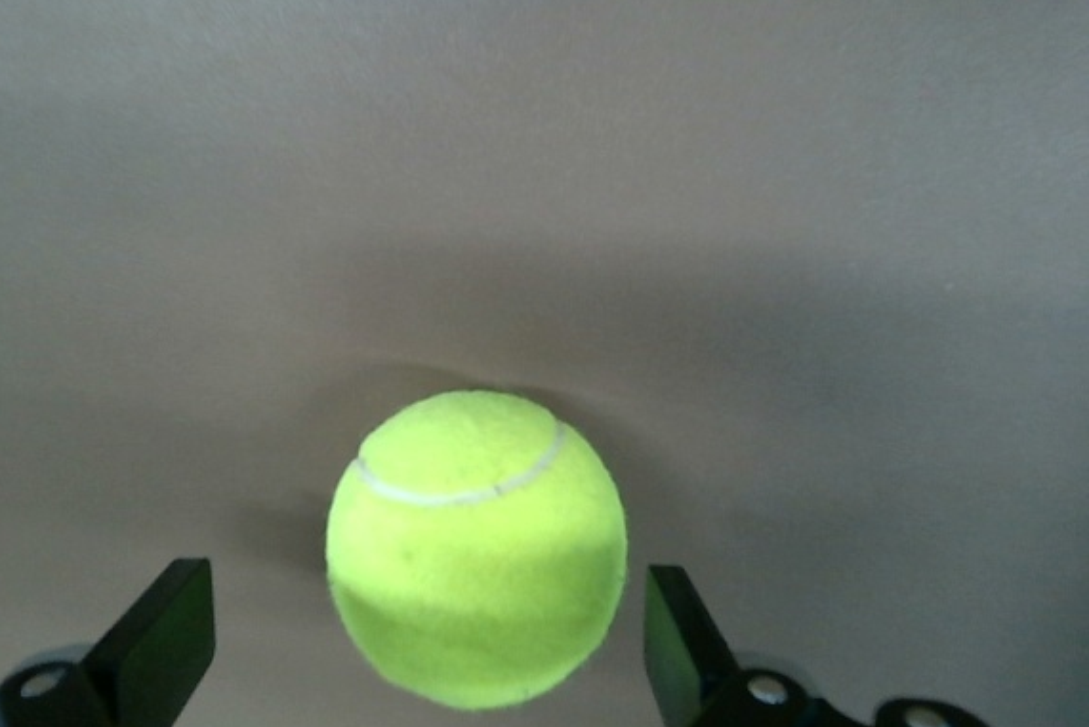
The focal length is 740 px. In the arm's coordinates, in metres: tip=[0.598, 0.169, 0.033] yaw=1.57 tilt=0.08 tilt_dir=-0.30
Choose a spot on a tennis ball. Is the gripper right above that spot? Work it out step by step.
Tennis ball: pixel (475, 527)
Going straight down, the gripper lands at: (434, 580)
Gap right in the picture: about 0.010 m
Gap up in the picture: about 0.020 m
Picture right, in the arm's axes = (cos(yaw), sin(yaw)) = (cos(1.57), sin(1.57)) = (0.001, 1.000)
Picture up, in the arm's axes = (-sin(yaw), cos(yaw)) = (-1.000, 0.001)
Move = gap right * picture right + gap up * picture up = 0.010 * (0.001, 1.000) + 0.020 * (-1.000, 0.001) = (-0.020, 0.010) m
New position = tip + move = (0.598, 0.169) + (-0.020, 0.010) = (0.578, 0.179) m
Distance to move = sqrt((-0.020)^2 + 0.010^2) = 0.022 m
Lined up (within 0.02 m)? 0.022 >= 0.02, so no
